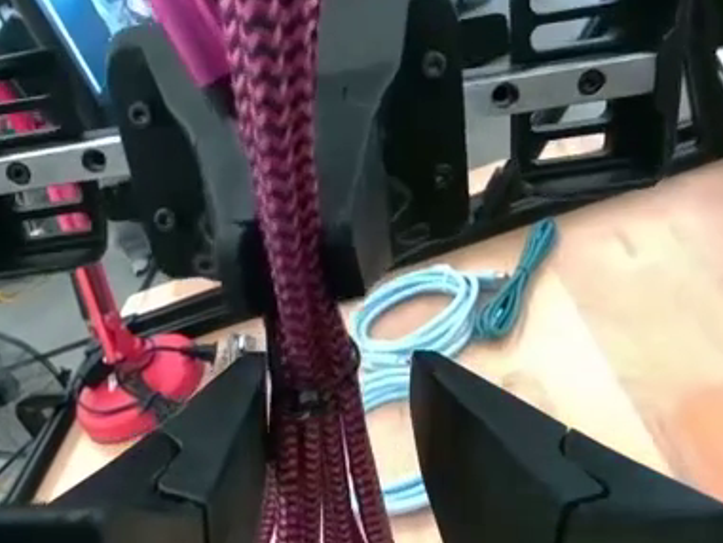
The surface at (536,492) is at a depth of 0.07m.
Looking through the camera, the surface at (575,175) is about 0.17m away.
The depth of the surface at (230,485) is 0.07m.
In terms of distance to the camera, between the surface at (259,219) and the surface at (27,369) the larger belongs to the surface at (27,369).
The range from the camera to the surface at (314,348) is 0.09m.
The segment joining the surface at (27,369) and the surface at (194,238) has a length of 2.44m.
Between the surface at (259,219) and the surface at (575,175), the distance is 0.11m.
